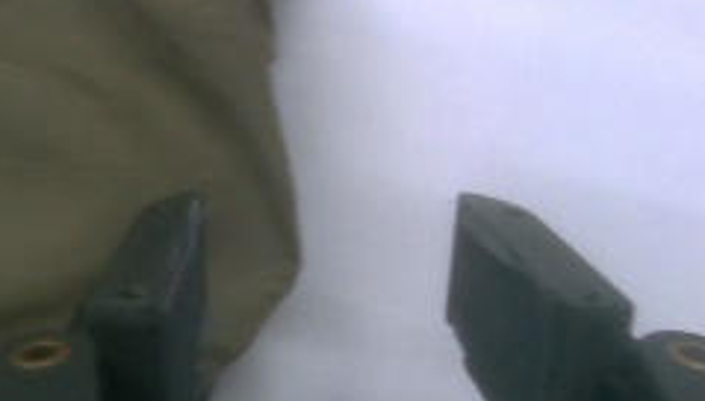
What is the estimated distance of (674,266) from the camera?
156mm

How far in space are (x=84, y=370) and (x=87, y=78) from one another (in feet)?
0.268

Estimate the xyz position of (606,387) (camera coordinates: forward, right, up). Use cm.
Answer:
(7.6, 2.8, -2.1)

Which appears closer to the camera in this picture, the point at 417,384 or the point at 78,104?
the point at 78,104

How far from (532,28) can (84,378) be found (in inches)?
5.98

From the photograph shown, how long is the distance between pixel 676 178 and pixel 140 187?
12.5cm

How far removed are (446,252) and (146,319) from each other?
0.322ft

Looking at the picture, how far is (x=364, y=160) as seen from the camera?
164mm

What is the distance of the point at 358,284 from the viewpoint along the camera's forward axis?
152 mm

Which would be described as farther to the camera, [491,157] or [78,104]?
[491,157]

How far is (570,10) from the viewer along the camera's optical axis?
0.590 feet

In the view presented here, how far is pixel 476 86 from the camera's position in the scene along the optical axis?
0.562ft

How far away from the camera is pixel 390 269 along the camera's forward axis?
154 mm

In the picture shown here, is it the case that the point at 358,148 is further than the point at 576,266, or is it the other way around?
the point at 358,148

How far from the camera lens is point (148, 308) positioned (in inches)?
2.72

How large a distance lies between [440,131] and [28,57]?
99 millimetres

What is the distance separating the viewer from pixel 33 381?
0.198 feet

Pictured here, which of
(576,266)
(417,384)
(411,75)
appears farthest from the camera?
(411,75)

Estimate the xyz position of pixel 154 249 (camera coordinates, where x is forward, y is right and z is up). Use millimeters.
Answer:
(82, -26, -6)

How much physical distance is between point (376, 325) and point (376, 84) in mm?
63

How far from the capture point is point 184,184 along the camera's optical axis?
0.123m

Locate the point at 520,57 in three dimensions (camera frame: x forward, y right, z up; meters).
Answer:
(0.174, 0.043, 0.037)

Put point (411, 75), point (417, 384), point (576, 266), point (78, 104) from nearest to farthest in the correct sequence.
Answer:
point (576, 266) → point (78, 104) → point (417, 384) → point (411, 75)
